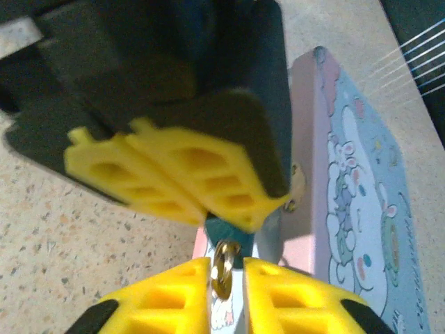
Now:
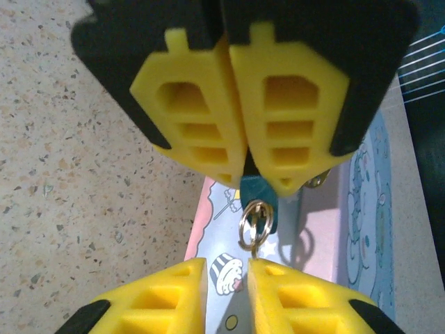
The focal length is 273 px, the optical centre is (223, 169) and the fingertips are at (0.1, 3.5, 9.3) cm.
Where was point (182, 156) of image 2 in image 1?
[144, 209]
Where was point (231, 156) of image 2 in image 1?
[184, 207]
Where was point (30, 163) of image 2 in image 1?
[33, 223]
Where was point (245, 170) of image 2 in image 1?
[207, 215]
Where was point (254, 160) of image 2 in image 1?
[207, 207]
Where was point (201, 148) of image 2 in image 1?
[154, 203]
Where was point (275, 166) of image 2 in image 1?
[230, 209]
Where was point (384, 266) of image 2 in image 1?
[402, 284]
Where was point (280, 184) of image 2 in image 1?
[243, 221]
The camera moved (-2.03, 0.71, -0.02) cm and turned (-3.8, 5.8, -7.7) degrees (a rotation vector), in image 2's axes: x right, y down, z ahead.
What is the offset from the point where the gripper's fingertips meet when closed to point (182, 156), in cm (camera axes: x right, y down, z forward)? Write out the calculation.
Same point in image 1: (144, 209)
Lens distortion: small
Without the rotation = (144, 209) rotated by (3.8, -5.8, 7.7) degrees = (110, 179)
Disparity in x = 110 - 182 = -72 px
Pixels from centre = 110 - 223 = -113 px
Depth = (focal length · move right - pixels from centre · move ahead) / disparity = (273 · (-2.03) - (-113) · (-0.02)) / (-72) = (-554.19 - 2.26) / (-72) = -556.45 / (-72) = 7.7 cm
Right of the camera = (x - centre x) · depth / focal length = (182 - 223) · 7.7 / 273 = -1.2 cm
Down from the camera = (y - centre y) · depth / focal length = (156 - 169) · 7.7 / 273 = -0.4 cm
From the fingertips = (right, down, depth) - fingertips = (-1.2, -0.4, 7.7) - (0.1, 3.5, 9.3) = (-1.3, -3.9, -1.6) cm
Between the fingers? no
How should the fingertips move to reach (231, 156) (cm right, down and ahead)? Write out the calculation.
Same point in image 1: (184, 207)
Lens distortion: small
Without the rotation = (184, 207) rotated by (3.8, -5.8, 7.7) degrees = (152, 182)
Disparity in x = 152 - 231 = -79 px
Pixels from centre = 152 - 223 = -71 px
Depth = (focal length · move right - pixels from centre · move ahead) / disparity = (273 · (-2.03) - (-71) · (-0.02)) / (-79) = (-554.19 - 1.42) / (-79) = -555.61 / (-79) = 7.0 cm
Right of the camera = (x - centre x) · depth / focal length = (231 - 223) · 7.0 / 273 = 0.2 cm
Down from the camera = (y - centre y) · depth / focal length = (156 - 169) · 7.0 / 273 = -0.3 cm
From the fingertips = (right, down, depth) - fingertips = (0.2, -0.3, 7.0) - (0.1, 3.5, 9.3) = (0.1, -3.8, -2.3) cm
Between the fingers? no
